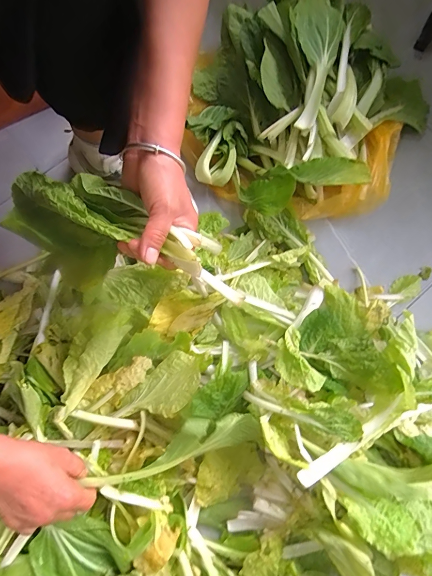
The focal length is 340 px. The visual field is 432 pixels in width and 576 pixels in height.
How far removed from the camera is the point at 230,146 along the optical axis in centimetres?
57.5

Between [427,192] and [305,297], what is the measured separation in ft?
1.128

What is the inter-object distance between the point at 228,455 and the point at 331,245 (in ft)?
1.243

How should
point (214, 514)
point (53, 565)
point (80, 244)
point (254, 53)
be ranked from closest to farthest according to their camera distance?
1. point (80, 244)
2. point (53, 565)
3. point (214, 514)
4. point (254, 53)

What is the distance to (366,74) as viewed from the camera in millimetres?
549

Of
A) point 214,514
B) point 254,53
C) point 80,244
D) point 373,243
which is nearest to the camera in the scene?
point 80,244

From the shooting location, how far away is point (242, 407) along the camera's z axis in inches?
18.66

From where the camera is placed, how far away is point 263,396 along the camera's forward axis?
453 mm

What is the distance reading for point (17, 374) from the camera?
1.449 feet

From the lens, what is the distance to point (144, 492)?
43.2 centimetres

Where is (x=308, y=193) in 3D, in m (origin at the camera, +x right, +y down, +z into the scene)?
(0.155, -0.158, 0.571)

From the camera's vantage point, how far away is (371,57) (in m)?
0.541

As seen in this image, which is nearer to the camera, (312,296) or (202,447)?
(202,447)

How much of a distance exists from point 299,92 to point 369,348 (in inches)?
15.58

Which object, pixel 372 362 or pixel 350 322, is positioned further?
pixel 350 322

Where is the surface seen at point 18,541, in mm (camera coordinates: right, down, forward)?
(-234, 300, 404)

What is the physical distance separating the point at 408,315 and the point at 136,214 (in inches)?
14.35

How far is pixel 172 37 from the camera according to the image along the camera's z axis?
12.12 inches

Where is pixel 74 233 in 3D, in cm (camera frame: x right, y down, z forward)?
(-14.7, -5.7, 35.6)

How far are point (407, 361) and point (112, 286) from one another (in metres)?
0.420

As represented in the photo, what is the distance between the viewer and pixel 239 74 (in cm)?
59.1

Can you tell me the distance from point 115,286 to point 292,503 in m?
0.394

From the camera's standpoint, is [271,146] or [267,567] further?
[271,146]
